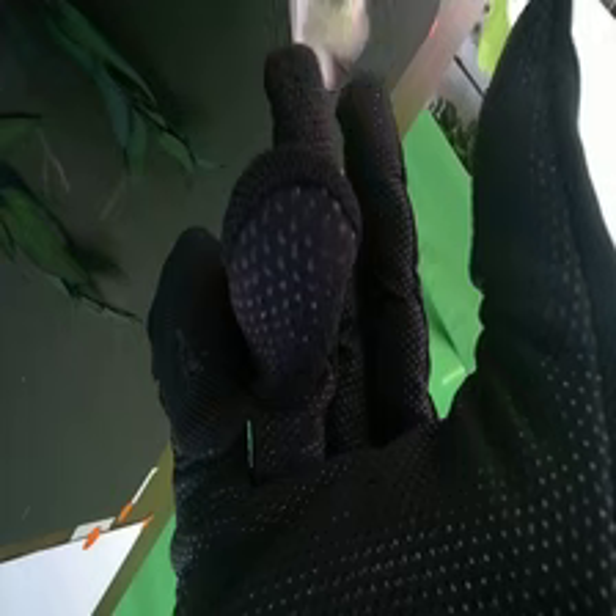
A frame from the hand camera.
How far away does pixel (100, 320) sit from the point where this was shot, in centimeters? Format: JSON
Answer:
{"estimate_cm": 13.8}
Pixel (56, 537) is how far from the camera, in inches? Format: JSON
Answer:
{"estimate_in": 7.2}
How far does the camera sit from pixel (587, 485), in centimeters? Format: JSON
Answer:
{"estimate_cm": 5.3}
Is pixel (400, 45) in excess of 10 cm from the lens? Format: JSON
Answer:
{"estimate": true}
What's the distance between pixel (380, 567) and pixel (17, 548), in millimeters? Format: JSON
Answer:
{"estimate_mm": 199}
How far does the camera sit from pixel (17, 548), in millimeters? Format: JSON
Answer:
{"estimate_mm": 160}
